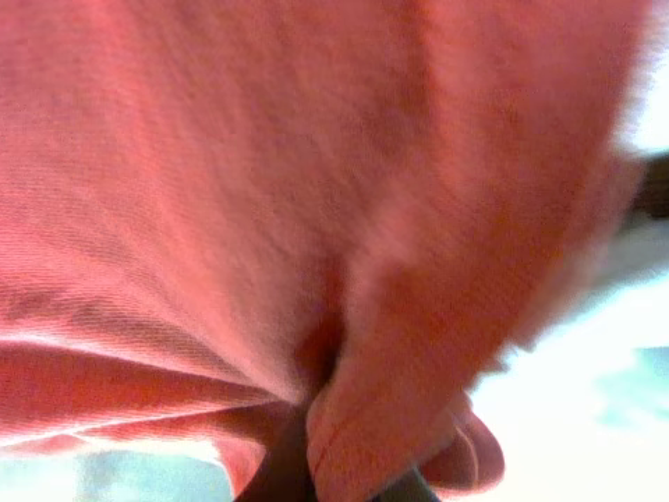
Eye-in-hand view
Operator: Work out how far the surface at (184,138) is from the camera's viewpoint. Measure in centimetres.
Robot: ~8.9 centimetres.
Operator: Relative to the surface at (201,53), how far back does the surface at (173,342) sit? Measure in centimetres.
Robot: ~4.4 centimetres.
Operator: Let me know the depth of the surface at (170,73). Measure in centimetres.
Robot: ~8.1 centimetres.
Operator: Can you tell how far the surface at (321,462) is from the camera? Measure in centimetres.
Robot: ~6.5 centimetres.
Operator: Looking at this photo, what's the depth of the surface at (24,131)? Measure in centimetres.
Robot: ~8.9 centimetres.
